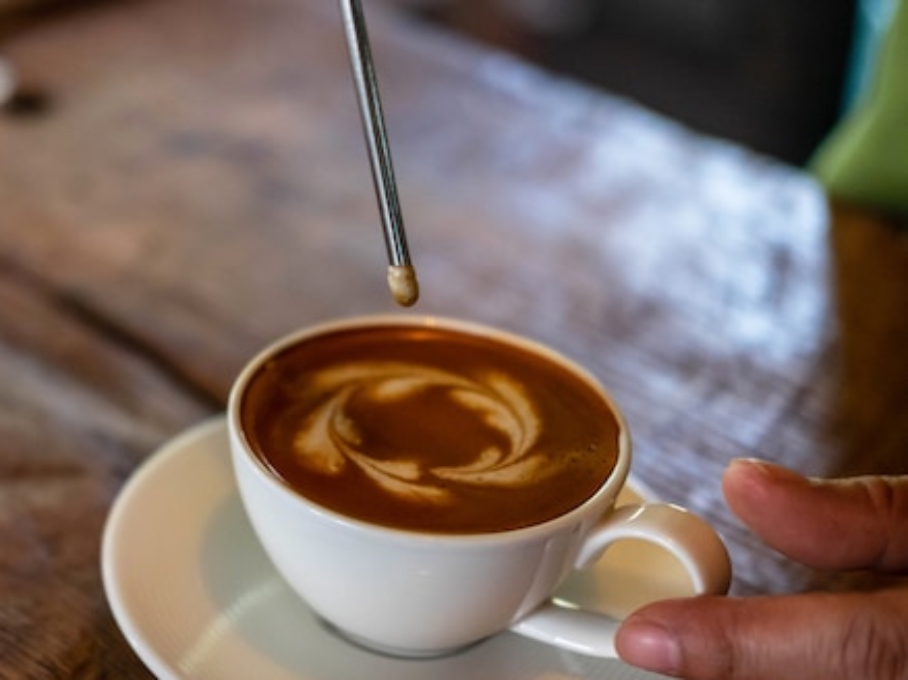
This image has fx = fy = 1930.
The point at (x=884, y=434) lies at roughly 51.4 centimetres from the camera.
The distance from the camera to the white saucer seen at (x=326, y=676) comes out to 40.6 centimetres.
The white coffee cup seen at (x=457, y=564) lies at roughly 38.4 centimetres from the camera.
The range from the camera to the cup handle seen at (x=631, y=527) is 39.8 centimetres.
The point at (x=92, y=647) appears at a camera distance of 42.1 centimetres.
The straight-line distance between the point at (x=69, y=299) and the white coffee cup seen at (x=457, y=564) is 20.7 centimetres.
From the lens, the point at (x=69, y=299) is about 55.7 centimetres away.
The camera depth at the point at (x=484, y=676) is 41.0 centimetres.
